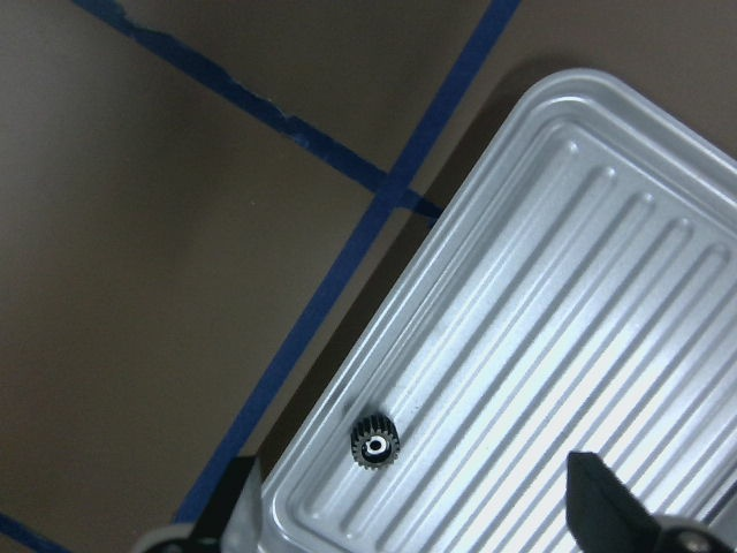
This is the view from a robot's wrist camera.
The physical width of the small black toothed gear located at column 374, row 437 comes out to 2.1 centimetres.
